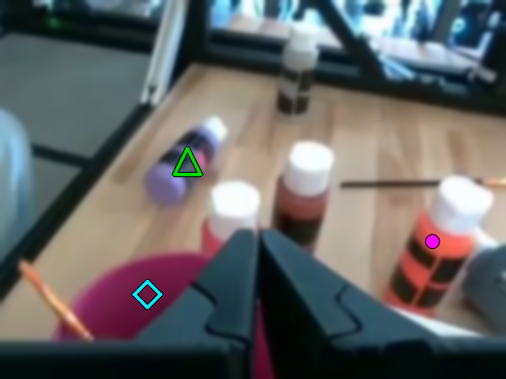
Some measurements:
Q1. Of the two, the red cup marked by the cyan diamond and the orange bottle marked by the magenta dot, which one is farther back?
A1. The orange bottle.

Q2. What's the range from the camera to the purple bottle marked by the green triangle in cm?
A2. 36.1 cm.

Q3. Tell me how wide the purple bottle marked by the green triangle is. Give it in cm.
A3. 3.4 cm.

